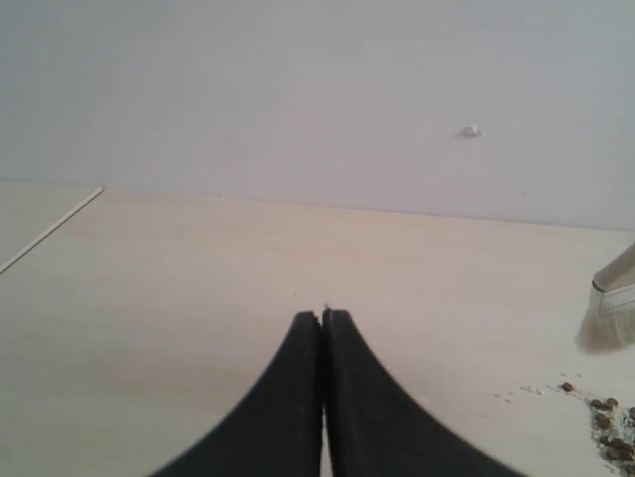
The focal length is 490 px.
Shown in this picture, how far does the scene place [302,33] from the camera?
0.586 m

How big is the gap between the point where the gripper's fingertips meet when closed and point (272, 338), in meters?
0.341

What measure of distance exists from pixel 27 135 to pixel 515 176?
0.675 meters

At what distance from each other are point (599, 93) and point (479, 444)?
0.451 metres

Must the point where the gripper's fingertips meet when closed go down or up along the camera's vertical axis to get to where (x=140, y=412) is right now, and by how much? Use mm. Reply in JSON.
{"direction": "down", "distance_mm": 114}

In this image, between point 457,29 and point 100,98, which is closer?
point 457,29

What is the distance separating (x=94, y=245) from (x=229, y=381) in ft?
0.935

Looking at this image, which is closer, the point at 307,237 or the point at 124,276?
the point at 124,276

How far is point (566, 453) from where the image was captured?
0.351 m

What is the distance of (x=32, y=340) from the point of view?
1.424 feet

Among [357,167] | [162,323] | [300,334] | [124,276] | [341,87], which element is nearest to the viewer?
[300,334]

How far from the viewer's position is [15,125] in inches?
26.94

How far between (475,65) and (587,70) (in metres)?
0.129

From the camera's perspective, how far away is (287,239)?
61.6 centimetres

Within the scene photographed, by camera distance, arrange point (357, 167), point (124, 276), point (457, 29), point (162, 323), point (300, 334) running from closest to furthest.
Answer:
point (300, 334), point (162, 323), point (124, 276), point (457, 29), point (357, 167)

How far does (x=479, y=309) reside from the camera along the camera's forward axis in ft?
1.643

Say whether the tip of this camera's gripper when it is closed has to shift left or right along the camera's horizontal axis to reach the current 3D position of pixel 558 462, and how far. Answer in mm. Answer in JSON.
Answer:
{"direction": "right", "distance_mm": 167}

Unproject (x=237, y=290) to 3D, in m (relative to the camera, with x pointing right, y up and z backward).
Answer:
(-0.082, -0.078, -0.513)

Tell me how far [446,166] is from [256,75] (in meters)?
0.278

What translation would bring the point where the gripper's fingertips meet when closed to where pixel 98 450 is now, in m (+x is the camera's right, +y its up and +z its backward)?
(-0.150, -0.128, -0.218)

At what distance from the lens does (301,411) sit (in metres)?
0.075

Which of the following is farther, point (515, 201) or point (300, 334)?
point (515, 201)

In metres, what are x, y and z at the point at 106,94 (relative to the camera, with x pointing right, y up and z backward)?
(-0.275, 0.160, -0.649)

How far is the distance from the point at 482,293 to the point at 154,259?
1.204 feet

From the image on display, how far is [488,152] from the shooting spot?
64.4 centimetres

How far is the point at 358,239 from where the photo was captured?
625mm

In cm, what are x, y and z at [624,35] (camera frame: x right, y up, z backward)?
(34.9, 20.4, -55.6)
